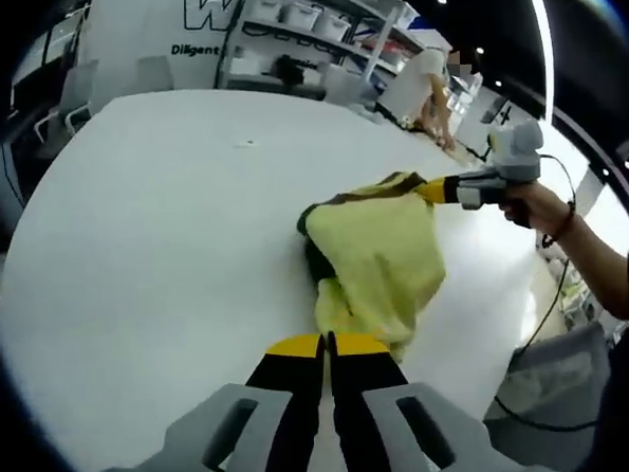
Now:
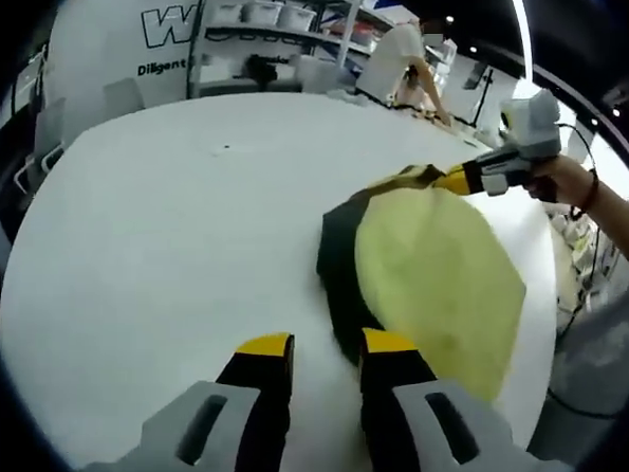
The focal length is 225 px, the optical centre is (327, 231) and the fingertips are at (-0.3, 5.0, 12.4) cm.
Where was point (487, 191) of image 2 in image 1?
[462, 203]
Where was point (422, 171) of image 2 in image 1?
[404, 179]
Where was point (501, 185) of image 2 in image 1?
[474, 200]
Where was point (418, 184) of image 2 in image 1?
[397, 196]
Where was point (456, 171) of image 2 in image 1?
[437, 181]
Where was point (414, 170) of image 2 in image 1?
[399, 178]
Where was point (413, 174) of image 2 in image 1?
[396, 182]
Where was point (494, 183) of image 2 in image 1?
[468, 196]
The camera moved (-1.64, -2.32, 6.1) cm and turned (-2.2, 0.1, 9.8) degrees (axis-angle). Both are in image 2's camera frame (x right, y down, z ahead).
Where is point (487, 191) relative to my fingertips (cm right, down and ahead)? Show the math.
Match in image 1: (462, 203)
Lens distortion: too large to triangulate
Depth by eye ≈ 21.1 cm
Right of the camera ≈ 18.8 cm
Down from the camera ≈ -4.7 cm
From the fingertips = (right, down, depth) − fingertips = (18.8, -4.7, 21.1) − (-0.3, 5.0, 12.4) = (19.1, -9.7, 8.7) cm
Between the fingers? no
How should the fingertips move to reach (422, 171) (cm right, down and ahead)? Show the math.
Match in image 1: (404, 179)
Lens distortion: too large to triangulate
Depth by eye ≈ 25.7 cm
Right of the camera ≈ 11.9 cm
Down from the camera ≈ -7.4 cm
From the fingertips = (right, down, depth) − fingertips = (11.9, -7.4, 25.7) − (-0.3, 5.0, 12.4) = (12.2, -12.4, 13.3) cm
Between the fingers? no
